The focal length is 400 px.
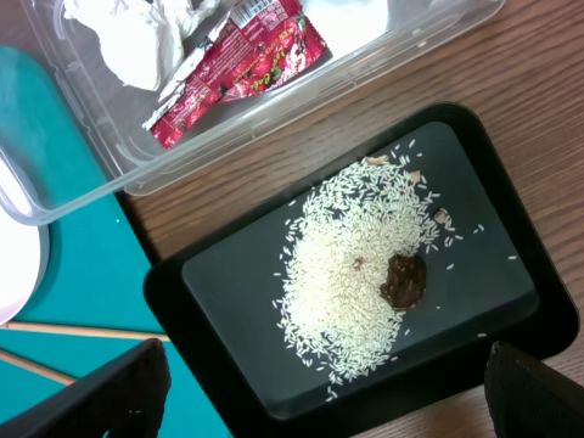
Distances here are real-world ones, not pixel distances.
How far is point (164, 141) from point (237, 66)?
0.072m

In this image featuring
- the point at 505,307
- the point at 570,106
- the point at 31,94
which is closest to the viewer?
the point at 570,106

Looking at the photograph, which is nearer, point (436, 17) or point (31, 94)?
point (436, 17)

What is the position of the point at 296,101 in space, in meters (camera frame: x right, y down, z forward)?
(0.004, -0.087, 0.292)

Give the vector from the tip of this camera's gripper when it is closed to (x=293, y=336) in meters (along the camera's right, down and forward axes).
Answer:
(-0.006, 0.064, 0.238)

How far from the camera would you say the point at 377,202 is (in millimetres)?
294

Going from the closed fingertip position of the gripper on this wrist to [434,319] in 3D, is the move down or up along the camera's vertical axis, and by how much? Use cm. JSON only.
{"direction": "down", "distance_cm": 4.5}

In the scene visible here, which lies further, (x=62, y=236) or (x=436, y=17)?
(x=62, y=236)

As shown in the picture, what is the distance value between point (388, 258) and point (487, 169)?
0.315ft

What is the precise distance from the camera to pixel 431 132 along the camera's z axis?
0.904 ft

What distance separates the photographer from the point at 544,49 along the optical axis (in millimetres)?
250

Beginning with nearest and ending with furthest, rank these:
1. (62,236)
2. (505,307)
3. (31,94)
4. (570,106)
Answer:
(570,106), (505,307), (31,94), (62,236)

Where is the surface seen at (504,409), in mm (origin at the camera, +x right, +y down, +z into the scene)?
(46, 42, 82)

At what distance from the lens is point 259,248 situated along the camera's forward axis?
1.062 feet

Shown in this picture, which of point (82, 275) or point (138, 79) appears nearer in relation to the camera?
point (138, 79)

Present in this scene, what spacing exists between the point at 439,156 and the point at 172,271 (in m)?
0.231

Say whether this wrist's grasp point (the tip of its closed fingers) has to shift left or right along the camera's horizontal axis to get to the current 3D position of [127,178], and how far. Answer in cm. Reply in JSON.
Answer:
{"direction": "left", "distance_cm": 9.7}

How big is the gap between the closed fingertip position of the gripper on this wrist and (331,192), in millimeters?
214

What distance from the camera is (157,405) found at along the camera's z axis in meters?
0.094

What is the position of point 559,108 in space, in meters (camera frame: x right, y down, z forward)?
(0.184, -0.076, 0.255)

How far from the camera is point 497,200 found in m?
0.272

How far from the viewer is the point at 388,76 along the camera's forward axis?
0.908 ft

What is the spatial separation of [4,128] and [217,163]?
0.180 metres

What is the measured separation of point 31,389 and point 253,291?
260mm

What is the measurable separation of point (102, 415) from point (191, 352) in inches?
10.68

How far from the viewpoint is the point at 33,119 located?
0.338m

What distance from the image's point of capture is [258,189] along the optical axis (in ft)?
1.039
